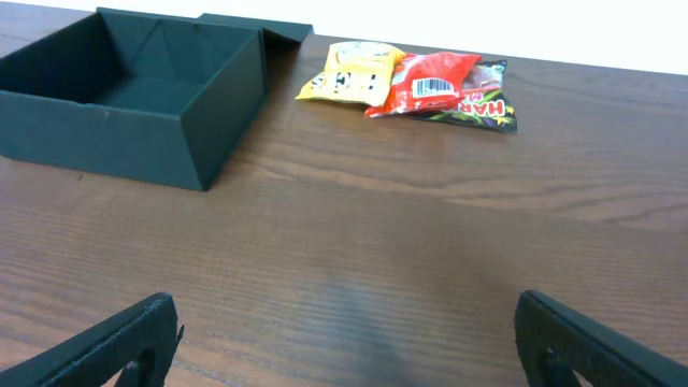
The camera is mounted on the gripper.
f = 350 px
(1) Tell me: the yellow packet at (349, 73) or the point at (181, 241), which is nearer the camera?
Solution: point at (181, 241)
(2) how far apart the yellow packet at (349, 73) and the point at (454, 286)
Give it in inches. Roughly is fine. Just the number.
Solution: 11
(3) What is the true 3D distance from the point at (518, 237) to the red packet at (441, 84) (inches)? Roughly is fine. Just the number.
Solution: 7
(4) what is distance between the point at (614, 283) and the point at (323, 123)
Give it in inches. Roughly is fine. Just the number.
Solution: 12
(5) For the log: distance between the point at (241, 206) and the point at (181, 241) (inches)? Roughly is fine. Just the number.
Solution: 2
